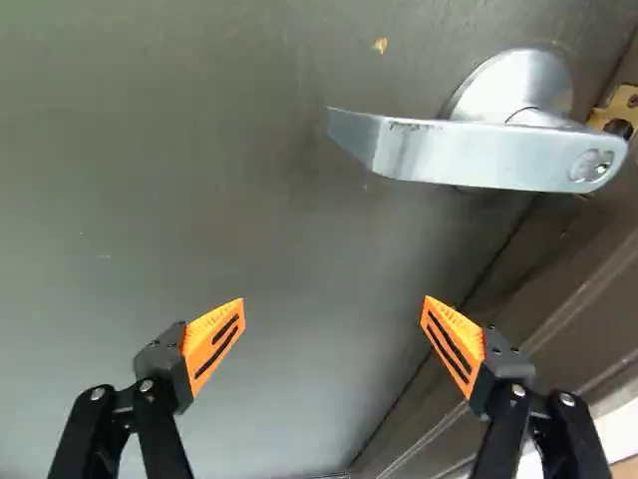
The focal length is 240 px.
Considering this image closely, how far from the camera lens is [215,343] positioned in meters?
0.146

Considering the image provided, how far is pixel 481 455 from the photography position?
8.0 cm

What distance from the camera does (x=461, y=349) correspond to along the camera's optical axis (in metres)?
0.130

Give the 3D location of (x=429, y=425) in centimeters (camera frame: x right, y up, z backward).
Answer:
(14.6, -25.2, -33.7)

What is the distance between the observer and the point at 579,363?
0.554 feet

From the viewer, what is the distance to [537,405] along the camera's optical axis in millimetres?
100

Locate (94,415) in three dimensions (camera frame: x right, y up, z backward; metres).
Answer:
(-0.092, -0.065, -0.091)

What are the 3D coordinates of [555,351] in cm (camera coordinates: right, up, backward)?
(18.5, -8.2, -18.7)

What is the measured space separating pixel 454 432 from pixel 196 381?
1.050 feet

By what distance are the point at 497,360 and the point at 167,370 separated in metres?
0.157

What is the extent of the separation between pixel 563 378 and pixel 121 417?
28.6 cm

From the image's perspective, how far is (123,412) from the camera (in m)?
0.100

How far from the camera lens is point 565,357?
0.588 ft

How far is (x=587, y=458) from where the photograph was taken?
0.075 meters

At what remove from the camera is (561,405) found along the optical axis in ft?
0.308
